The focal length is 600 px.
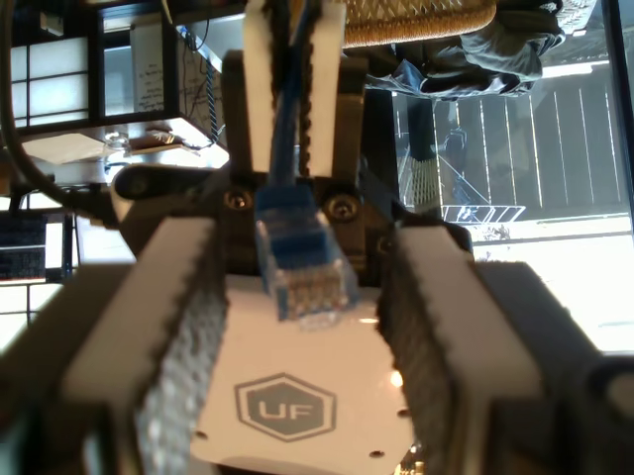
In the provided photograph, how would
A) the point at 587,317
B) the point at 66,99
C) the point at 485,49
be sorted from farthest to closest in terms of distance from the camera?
1. the point at 587,317
2. the point at 66,99
3. the point at 485,49

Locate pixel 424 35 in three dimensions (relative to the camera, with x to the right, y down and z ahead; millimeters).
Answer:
(239, -450, 1322)

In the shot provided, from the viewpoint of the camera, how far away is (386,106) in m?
2.420

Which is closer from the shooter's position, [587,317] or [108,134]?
[108,134]

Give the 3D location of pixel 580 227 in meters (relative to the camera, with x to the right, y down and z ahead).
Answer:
(1.235, -0.067, 2.830)

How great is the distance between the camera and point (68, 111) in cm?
250.9

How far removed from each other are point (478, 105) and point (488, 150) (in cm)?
22.6

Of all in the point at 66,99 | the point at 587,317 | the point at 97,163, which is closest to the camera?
the point at 97,163

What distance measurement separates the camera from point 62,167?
2104 millimetres

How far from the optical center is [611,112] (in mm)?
2812

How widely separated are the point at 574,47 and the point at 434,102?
0.833m

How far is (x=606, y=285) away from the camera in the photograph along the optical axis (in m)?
2.897

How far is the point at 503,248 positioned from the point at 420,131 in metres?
0.762

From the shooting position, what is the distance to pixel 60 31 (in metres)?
2.487

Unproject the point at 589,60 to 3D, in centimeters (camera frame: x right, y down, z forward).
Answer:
(128.4, -84.4, 284.0)

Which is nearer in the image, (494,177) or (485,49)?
(485,49)

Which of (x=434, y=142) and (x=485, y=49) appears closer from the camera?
(x=485, y=49)

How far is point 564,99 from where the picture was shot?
2.843 meters

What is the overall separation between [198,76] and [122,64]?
621 millimetres

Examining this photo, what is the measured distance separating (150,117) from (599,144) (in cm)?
209.4

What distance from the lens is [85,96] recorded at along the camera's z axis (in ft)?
8.200

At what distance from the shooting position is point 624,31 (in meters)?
2.605

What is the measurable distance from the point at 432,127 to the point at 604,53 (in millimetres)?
940
